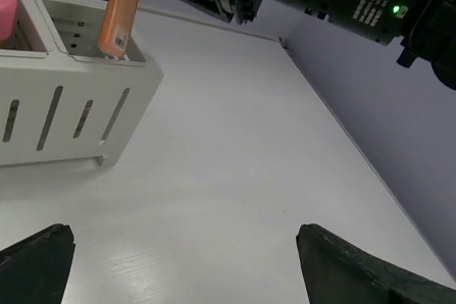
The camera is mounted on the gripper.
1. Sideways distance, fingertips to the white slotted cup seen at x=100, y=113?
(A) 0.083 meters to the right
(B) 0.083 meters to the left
(B) 0.083 meters to the left
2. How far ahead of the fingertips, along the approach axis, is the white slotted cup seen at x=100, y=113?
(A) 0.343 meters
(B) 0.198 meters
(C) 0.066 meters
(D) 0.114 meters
(B) 0.198 meters
